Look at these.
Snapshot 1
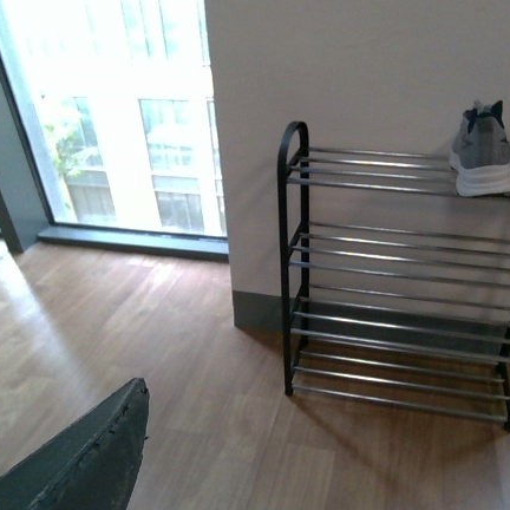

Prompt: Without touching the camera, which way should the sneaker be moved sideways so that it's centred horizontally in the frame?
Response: left

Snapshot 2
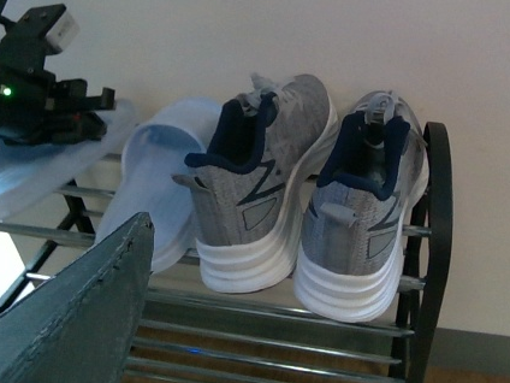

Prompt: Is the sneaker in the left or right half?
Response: right

